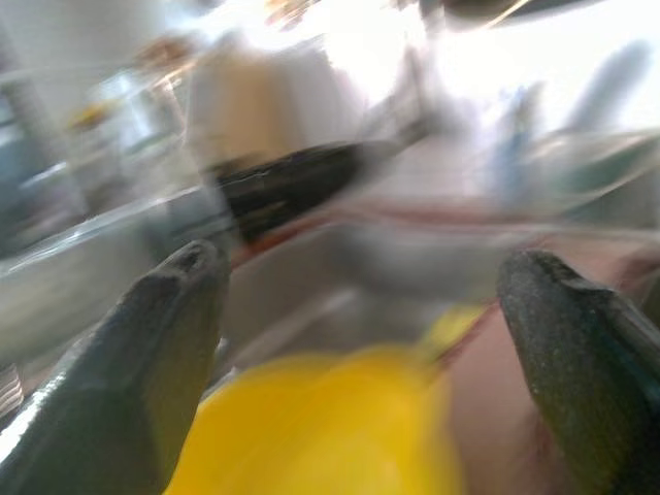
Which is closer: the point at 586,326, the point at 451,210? The point at 586,326.
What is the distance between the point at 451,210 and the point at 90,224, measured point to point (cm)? 45.3 cm.
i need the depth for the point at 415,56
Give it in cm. 54.0 cm.
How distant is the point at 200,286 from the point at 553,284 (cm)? 6.7 cm.
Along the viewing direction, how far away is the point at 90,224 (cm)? 18.5 cm.
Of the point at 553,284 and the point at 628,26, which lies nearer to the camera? The point at 553,284.
